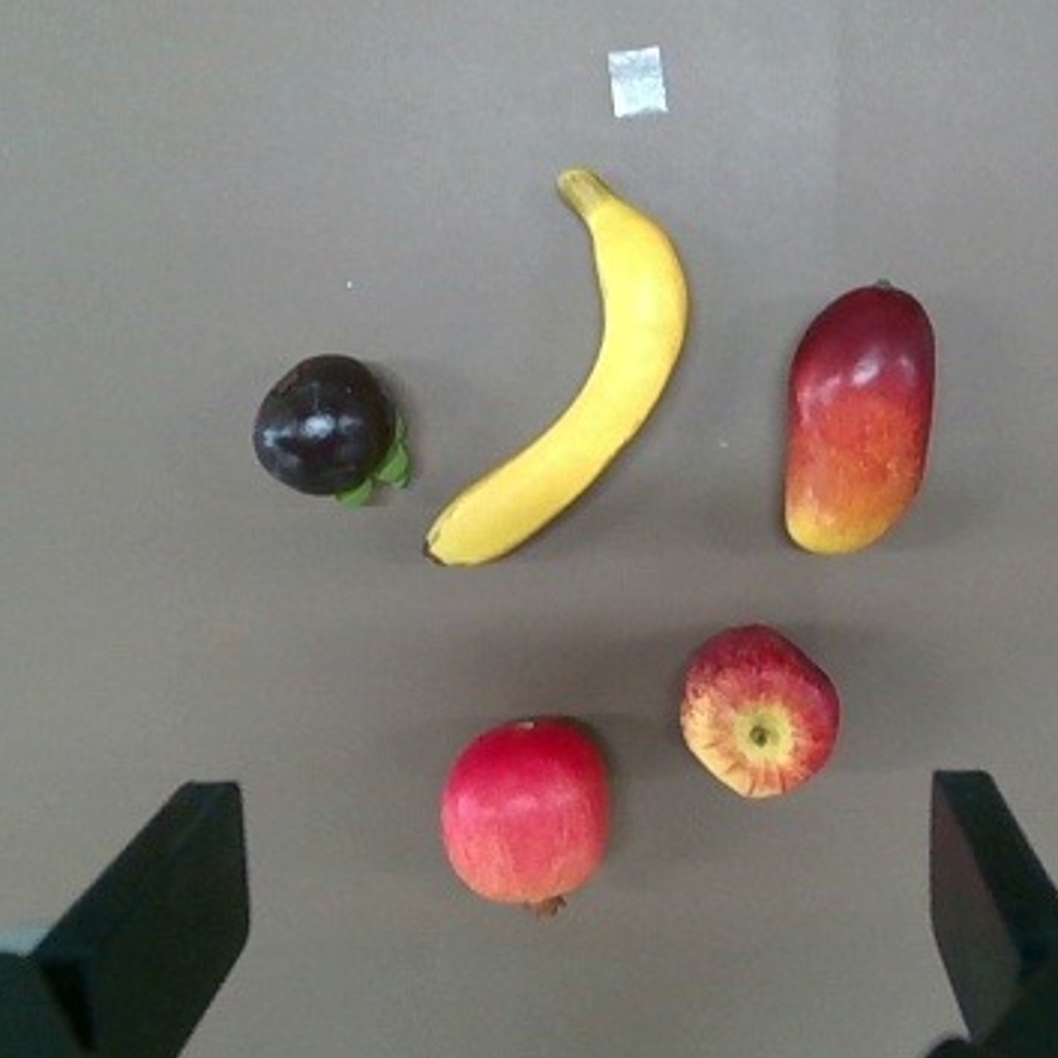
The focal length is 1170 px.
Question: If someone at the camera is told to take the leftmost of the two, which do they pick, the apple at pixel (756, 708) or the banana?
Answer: the banana

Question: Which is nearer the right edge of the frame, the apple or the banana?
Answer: the apple

